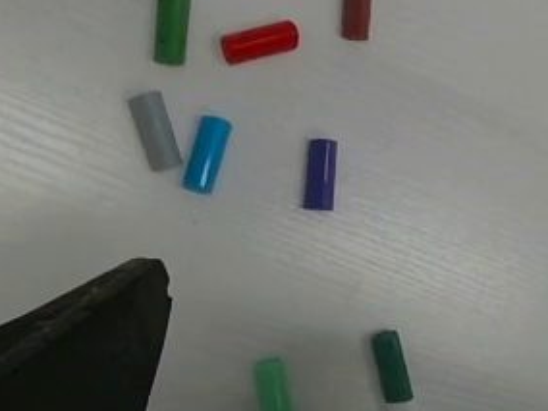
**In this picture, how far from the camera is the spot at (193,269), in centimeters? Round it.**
31

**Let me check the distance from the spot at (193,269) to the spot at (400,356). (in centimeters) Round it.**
10

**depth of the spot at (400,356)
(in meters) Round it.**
0.33

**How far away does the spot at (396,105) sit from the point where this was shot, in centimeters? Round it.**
34

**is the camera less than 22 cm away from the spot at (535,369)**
No.

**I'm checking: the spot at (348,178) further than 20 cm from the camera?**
Yes.

